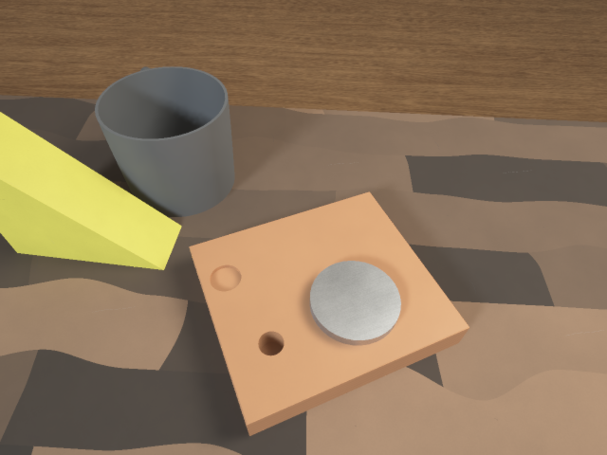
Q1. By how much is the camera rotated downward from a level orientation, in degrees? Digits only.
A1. 50

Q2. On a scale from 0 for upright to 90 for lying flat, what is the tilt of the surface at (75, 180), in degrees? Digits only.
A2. 46

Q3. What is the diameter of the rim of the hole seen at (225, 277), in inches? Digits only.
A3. 0.8

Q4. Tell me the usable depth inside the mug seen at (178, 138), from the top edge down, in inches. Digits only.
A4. 2.8

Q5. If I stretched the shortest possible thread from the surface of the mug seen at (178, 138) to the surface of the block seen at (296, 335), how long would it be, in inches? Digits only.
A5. 1.8

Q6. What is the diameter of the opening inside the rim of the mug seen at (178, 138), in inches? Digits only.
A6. 3.4

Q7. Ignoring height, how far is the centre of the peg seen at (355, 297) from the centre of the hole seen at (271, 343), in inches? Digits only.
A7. 2.2

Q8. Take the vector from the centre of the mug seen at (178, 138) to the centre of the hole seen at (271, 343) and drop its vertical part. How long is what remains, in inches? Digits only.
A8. 6.9

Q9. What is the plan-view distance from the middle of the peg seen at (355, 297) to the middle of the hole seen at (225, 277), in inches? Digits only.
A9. 3.2

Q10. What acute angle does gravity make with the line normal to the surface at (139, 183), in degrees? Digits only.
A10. 87

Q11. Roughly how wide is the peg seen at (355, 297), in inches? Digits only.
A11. 2.1

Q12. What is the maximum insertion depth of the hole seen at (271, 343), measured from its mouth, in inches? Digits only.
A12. 0.6

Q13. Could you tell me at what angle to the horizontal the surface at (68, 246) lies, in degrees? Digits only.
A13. 90

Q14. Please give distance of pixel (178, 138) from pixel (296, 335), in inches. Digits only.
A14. 5.6

